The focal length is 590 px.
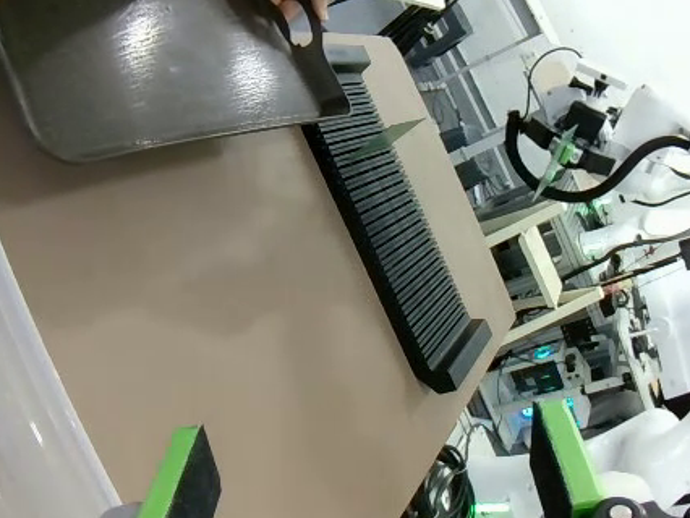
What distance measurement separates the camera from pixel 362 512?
1.884 feet

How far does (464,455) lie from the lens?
3.292ft

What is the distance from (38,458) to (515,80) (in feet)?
11.761

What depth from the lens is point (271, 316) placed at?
570mm

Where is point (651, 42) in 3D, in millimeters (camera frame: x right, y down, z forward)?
(1757, -1244, 2897)

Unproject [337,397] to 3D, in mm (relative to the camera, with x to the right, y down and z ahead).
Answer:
(-8, 146, 607)

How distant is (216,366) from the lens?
1.610ft

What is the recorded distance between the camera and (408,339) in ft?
2.417

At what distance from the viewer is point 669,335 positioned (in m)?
2.509

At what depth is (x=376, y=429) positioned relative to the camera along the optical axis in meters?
0.641

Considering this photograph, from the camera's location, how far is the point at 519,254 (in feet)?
7.921

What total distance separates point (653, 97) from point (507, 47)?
2.925 m

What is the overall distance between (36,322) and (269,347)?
23.7 centimetres

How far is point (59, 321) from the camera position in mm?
385

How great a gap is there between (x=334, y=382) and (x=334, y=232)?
7.38 inches

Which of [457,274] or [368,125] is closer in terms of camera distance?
[368,125]

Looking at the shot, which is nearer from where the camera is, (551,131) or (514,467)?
(551,131)

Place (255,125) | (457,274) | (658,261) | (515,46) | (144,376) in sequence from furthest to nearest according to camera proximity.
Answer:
(515,46)
(658,261)
(457,274)
(255,125)
(144,376)

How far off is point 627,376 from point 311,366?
242.2cm

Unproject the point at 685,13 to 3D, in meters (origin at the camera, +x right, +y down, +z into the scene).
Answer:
(1.933, -1.399, 2.744)

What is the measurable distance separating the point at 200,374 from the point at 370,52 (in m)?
0.688

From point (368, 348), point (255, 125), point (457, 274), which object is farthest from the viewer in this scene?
point (457, 274)

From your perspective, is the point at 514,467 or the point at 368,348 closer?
the point at 368,348
